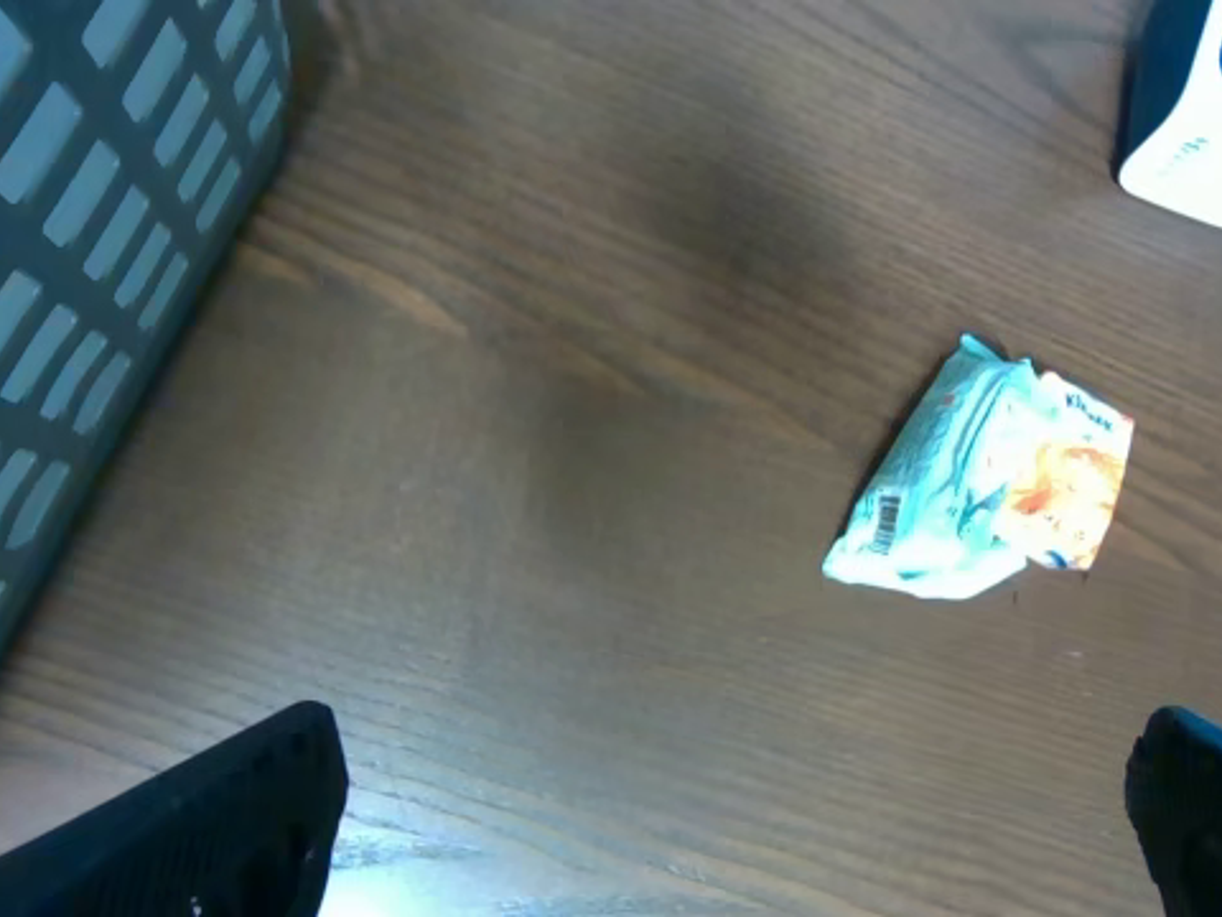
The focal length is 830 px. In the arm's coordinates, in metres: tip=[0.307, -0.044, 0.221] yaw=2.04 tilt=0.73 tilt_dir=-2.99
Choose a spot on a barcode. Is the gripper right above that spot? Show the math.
Barcode: at (882, 546)
Going straight down, the gripper lands at: (562, 681)
Offset right in the image ≈ 0.123 m
Offset up in the image ≈ 0.054 m
Image right, in the arm's axes = (cos(yaw), sin(yaw)) = (cos(2.04), sin(2.04)) = (-0.452, 0.892)
Image up, in the arm's axes = (-sin(yaw), cos(yaw)) = (-0.892, -0.452)
Move = offset right × image right + offset up × image up = 0.123 × (-0.452, 0.892) + 0.054 × (-0.892, -0.452) = (-0.104, 0.085) m
Target = tip + move = (0.307, -0.044) + (-0.104, 0.085) = (0.203, 0.041) m
Length of the move = √((-0.104)² + 0.085²) = 0.134 m
Lined up (within 0.02 m)? 0.134 ≥ 0.02, so no
